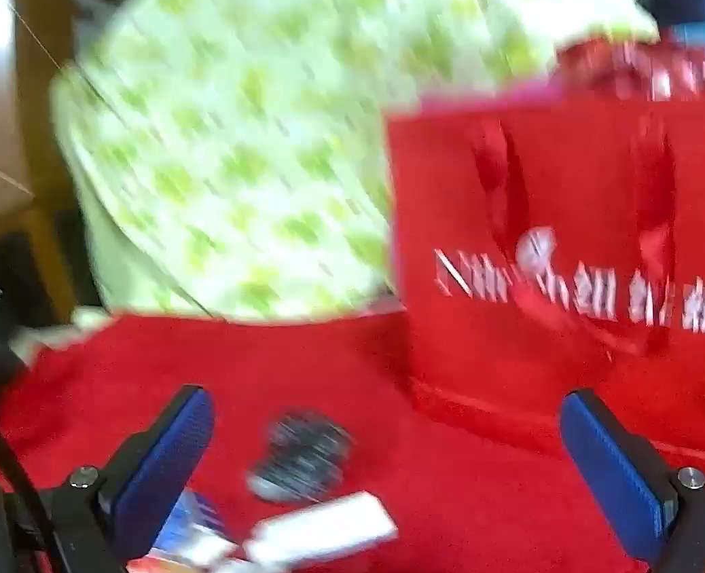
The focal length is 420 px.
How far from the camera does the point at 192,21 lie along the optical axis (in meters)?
0.877

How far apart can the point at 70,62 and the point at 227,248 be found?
904mm

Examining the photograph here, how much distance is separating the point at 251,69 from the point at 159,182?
35.8cm

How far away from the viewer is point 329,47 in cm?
84.7

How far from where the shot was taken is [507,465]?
274 millimetres

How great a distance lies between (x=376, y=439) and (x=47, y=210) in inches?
41.96

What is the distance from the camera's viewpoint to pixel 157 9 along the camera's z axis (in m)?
0.875

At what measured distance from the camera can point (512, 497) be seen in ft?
0.801

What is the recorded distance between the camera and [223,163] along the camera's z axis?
916 mm

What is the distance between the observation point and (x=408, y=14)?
61.1 centimetres

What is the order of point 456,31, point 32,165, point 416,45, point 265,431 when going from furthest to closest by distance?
point 32,165
point 416,45
point 456,31
point 265,431

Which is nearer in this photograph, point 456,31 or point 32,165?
point 456,31

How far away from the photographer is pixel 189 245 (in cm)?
94.8

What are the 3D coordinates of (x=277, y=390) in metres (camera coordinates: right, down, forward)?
(-0.084, 0.115, 0.450)

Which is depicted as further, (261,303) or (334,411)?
(261,303)

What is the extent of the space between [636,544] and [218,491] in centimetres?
32.6

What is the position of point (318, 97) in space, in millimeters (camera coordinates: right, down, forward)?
(-80, -415, 853)

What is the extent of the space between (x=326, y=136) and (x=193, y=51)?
45.1 cm

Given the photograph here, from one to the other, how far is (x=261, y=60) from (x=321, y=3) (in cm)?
20.1

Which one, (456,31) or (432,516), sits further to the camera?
(456,31)

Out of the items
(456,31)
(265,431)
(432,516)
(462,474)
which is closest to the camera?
(432,516)

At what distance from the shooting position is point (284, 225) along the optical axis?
0.864m

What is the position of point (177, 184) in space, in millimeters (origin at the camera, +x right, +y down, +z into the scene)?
(-431, -243, 935)
